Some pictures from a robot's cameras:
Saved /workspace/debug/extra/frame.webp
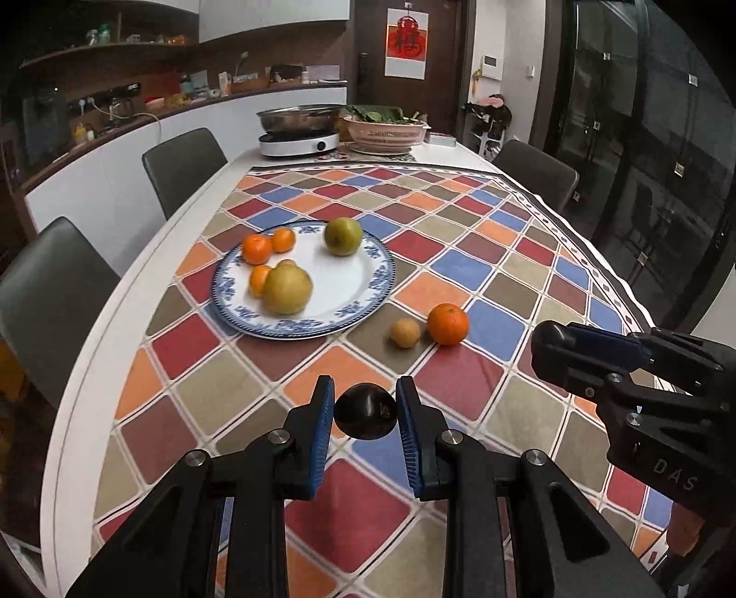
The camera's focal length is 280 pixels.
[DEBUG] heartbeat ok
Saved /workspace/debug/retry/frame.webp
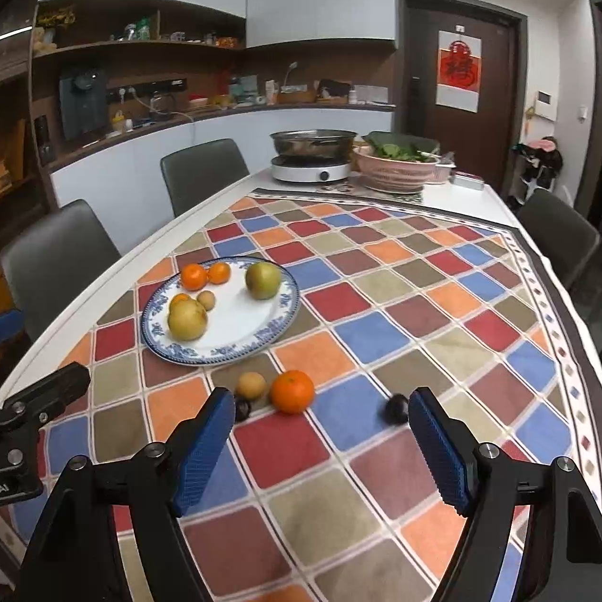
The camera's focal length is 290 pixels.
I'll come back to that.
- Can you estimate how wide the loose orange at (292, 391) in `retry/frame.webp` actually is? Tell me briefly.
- Probably around 1.5 inches.
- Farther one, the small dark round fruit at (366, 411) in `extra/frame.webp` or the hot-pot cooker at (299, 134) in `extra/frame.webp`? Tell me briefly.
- The hot-pot cooker is the farther one.
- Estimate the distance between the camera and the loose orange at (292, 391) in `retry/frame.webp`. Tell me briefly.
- Its depth is about 9.7 inches.
